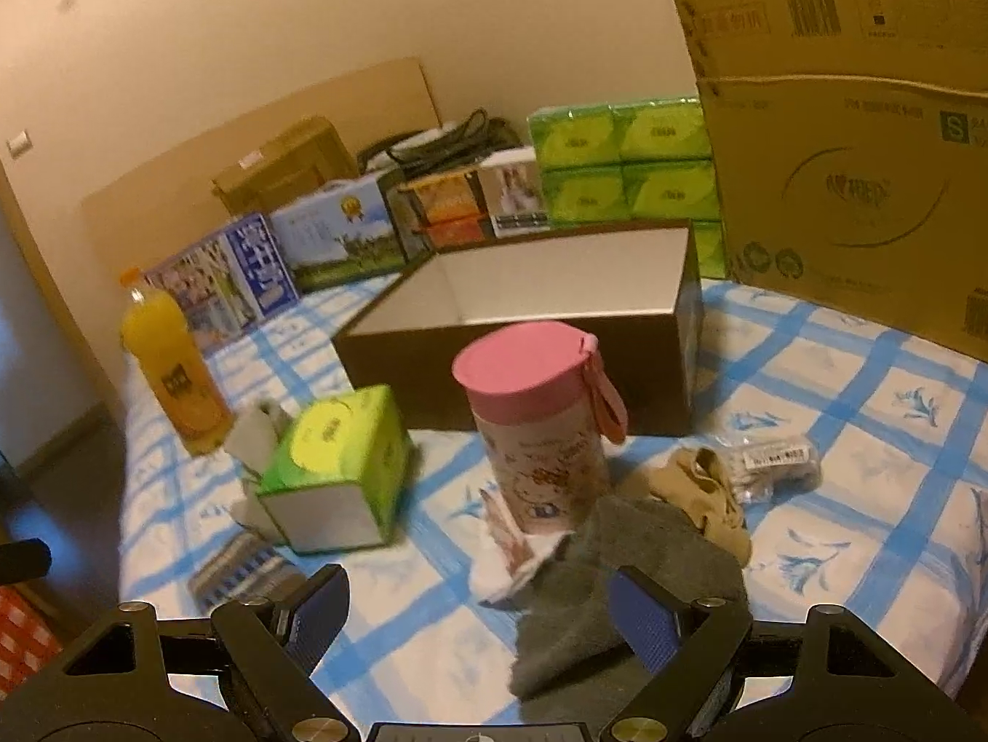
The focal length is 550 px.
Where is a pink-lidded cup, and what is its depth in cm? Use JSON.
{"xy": [543, 398], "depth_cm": 33.7}
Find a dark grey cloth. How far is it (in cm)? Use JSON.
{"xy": [575, 671], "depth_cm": 28.6}
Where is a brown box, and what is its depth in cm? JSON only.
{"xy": [627, 287], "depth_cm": 62.2}
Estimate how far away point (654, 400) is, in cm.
43.4
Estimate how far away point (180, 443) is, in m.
0.740
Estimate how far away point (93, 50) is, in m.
1.113
